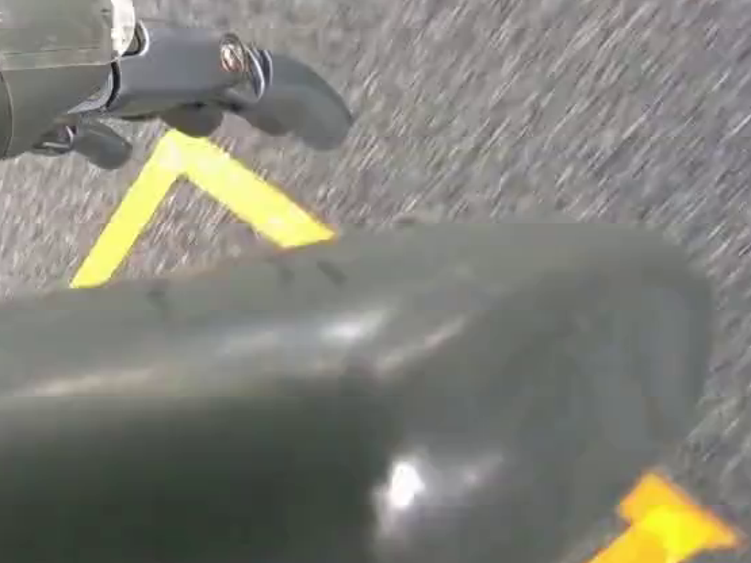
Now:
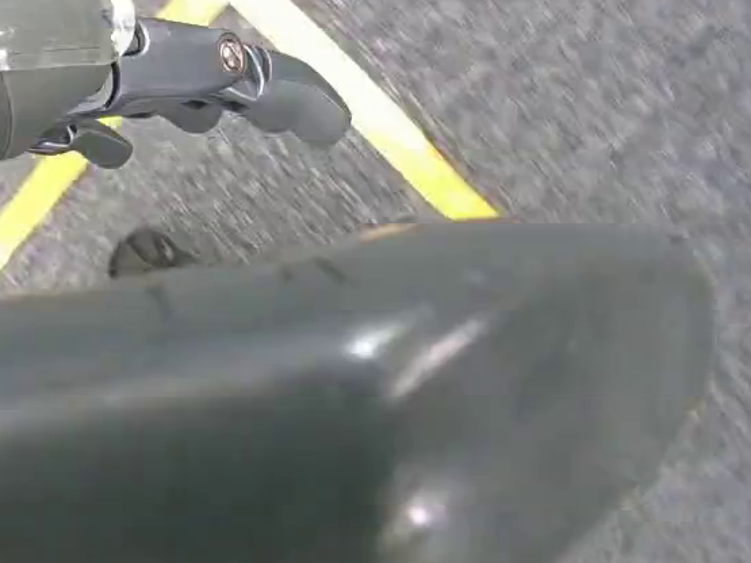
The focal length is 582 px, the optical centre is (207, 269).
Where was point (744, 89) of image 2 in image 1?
out of view
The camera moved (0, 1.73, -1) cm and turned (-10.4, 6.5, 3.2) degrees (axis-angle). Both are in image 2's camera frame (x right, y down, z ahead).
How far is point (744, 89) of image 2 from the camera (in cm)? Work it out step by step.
In image 1: out of view, so can't triangulate
Depth: about 47.6 cm
